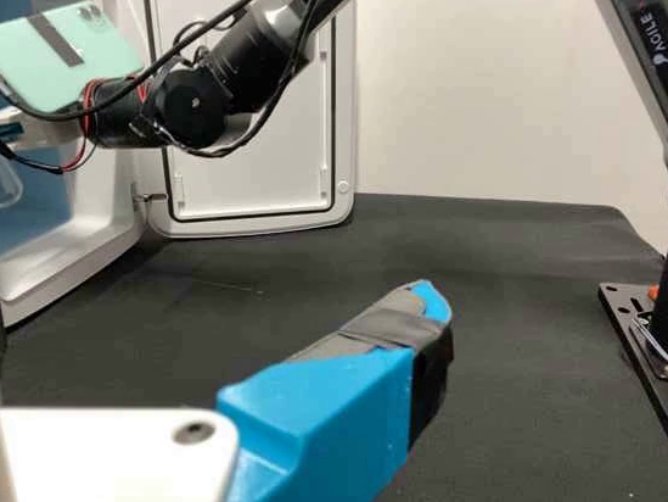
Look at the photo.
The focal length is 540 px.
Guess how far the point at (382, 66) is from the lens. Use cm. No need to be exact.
roughly 79 centimeters
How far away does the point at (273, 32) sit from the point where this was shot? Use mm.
roughly 406 millimeters
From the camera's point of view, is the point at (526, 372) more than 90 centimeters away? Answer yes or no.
no
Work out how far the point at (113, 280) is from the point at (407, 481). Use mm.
roughly 387 millimeters
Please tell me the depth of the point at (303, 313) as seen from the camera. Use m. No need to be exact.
roughly 0.51 meters
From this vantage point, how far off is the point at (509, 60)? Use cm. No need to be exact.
roughly 76 centimeters
